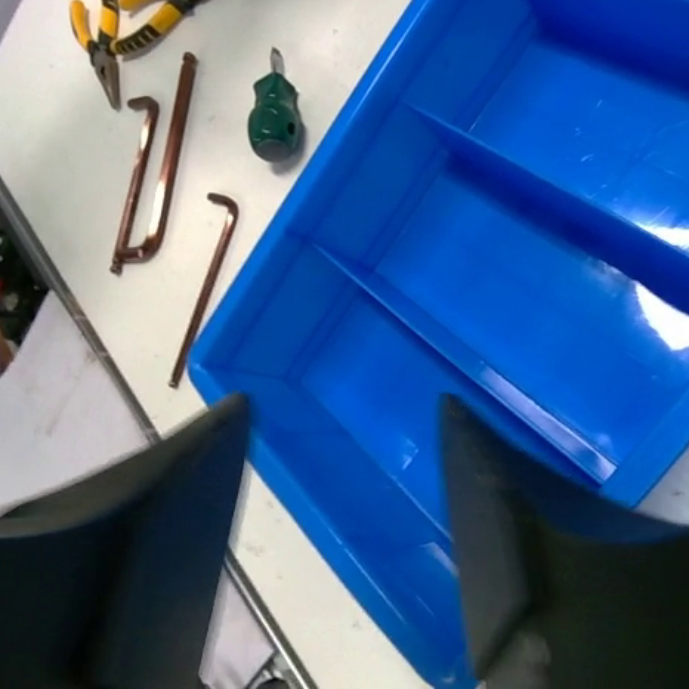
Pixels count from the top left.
Q1. From the viewpoint of someone looking back toward the camera, is the yellow-and-black pliers near (x=99, y=46) right of the screwdriver near (x=274, y=126)?
A1. yes

Q2. Would it be a mistake to say the screwdriver near (x=274, y=126) is farther from the camera than the yellow-and-black pliers near (x=99, y=46)?
A2. yes

Q3. In a re-render with exponential distance fog, which would show weaker contrast, the screwdriver near (x=274, y=126) or the yellow-and-black pliers near (x=99, y=46)?
A3. the yellow-and-black pliers

Q4. Suppose the yellow-and-black pliers near (x=99, y=46) and the screwdriver near (x=274, y=126) trade spots. Would the yellow-and-black pliers near (x=99, y=46) then be the one farther left in the image?
A4. no

